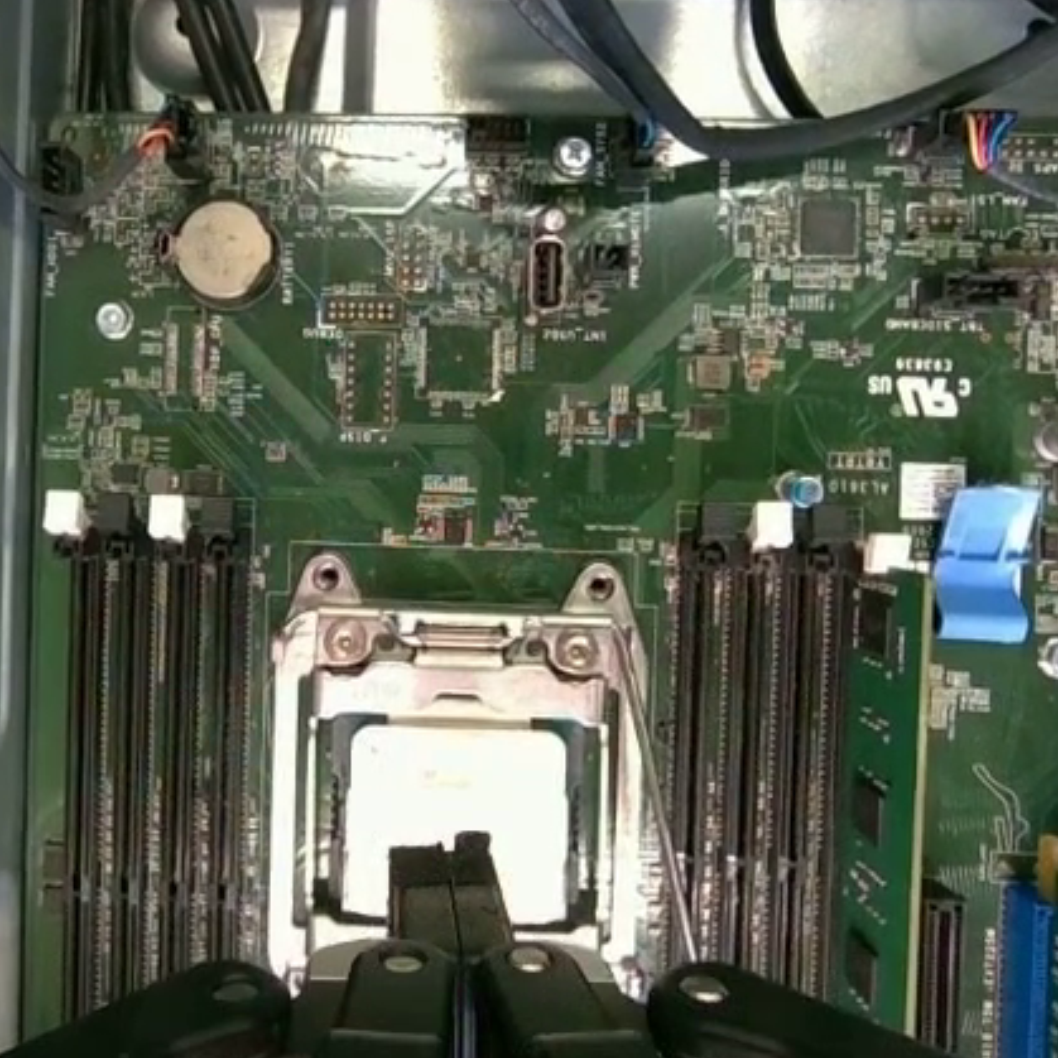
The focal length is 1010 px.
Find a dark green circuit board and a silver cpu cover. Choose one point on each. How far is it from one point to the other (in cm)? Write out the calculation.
Dark green circuit board: at (864, 321), depth ~ 20.1 cm
Silver cpu cover: at (427, 720), depth ~ 20.0 cm
Gap across the image ~ 11.9 cm
Depth gap = 20.1 - 20.0 = 0.1 cm
Total distance = sqrt(gap across the image**2 + depth gap**2) = sqrt(11.9**2 + 0.1**2) = 11.9 cm
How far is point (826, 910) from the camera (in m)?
0.20
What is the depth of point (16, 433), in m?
0.20
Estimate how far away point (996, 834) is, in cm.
20.0
